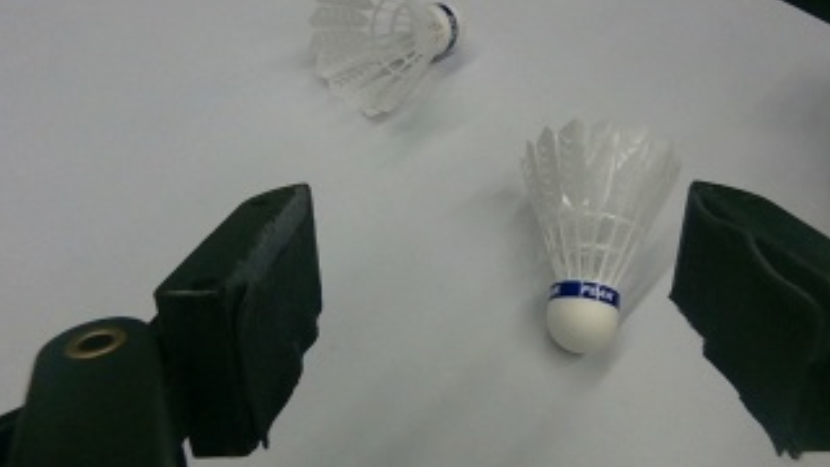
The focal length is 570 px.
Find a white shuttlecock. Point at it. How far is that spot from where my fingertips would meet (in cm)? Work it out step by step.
Where the fingertips would meet: at (484, 219), depth ≈ 10.8 cm
White shuttlecock: at (385, 32), depth ≈ 28.2 cm
Forward = object depth − fingertip depth = 28.2 − 10.8 = 17.4 cm
Right of the fingertips ≈ -4.2 cm
Down from the fingertips ≈ -10.2 cm
Distance = √(forward² + right² + down²) = √(17.4² + (-4.2)² + (-10.2)²) = 20.6 cm
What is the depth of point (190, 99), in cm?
26.2
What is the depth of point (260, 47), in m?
0.29
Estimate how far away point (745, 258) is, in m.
0.08
